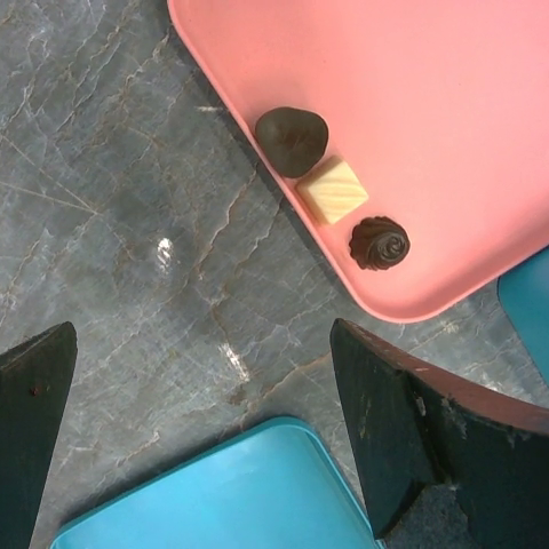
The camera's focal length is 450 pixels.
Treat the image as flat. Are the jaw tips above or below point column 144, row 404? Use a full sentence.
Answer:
The jaw tips appear above point column 144, row 404 in the image.
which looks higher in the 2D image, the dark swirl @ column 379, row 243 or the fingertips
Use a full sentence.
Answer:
In the 2D image, the dark swirl @ column 379, row 243 appears higher than the fingertips.
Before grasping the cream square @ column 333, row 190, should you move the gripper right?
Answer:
yes
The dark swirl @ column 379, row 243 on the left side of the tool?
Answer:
no
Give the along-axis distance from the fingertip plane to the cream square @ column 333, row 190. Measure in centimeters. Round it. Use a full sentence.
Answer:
Depth-wise, along the approach, the cream square @ column 333, row 190 lies in front of the fingers by 9 cm.
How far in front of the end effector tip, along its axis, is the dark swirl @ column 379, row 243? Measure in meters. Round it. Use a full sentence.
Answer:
Projected onto the approach axis, the distance from the fingertips to the dark swirl @ column 379, row 243 comes to 0.07 m.
